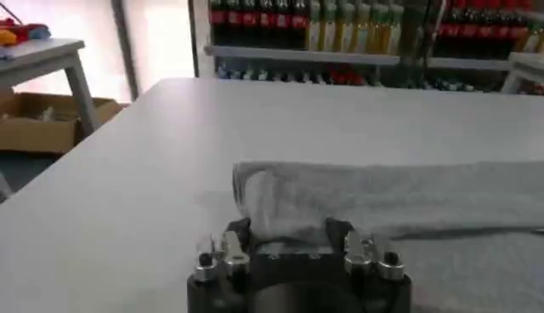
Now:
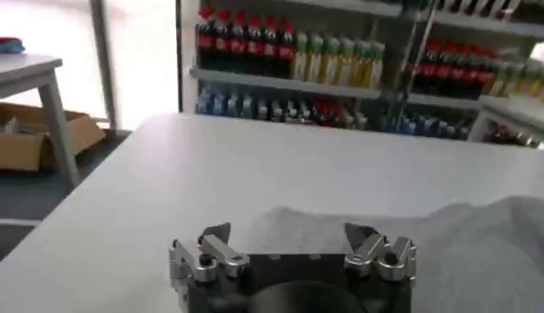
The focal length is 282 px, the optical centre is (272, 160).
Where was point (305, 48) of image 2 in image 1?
[319, 15]
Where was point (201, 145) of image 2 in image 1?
[209, 104]
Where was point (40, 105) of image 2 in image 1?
[70, 93]
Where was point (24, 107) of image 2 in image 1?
[58, 97]
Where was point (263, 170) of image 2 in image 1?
[267, 122]
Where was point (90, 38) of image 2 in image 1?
[110, 25]
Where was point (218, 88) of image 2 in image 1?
[234, 65]
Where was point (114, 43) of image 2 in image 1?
[132, 28]
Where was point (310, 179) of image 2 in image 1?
[313, 127]
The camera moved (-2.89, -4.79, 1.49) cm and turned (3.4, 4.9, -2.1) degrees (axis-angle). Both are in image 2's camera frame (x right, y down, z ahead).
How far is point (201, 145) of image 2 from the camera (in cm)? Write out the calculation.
Match in image 1: (209, 104)
Lens distortion: small
With the camera's turn undone = (209, 104) rotated by (-3.4, -4.9, 2.1) degrees = (186, 117)
Disparity in y = 117 − 145 = -28 px
Pixels from centre = 117 − 160 = -43 px
Depth = (focal length × move down − pixels from centre × move ahead) / disparity = (282 × (-4.79) − (-43) × 1.49) / (-28) = (-1350.78 − (-64.07)) / (-28) = -1286.71 / (-28) = 46.0 cm
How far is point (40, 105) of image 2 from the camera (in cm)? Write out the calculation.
Match in image 1: (70, 93)
Lens distortion: small
With the camera's turn undone = (70, 93) rotated by (-3.4, -4.9, 2.1) degrees = (37, 98)
Disparity in y = 98 − 105 = -7 px, too small to triangulate
Depth by eye ≈ 194.0 cm
